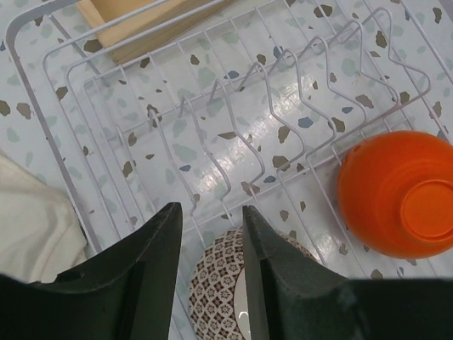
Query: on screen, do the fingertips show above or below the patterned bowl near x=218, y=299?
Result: above
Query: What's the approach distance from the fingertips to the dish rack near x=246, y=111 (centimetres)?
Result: 18.4
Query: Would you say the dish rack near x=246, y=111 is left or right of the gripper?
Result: right
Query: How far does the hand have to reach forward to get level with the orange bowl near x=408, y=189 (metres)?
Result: 0.063
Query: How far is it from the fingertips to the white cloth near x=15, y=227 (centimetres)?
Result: 23.2
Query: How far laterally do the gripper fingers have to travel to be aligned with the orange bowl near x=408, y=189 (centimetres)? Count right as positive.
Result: 14.0
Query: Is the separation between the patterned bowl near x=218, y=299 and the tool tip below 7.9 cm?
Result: no
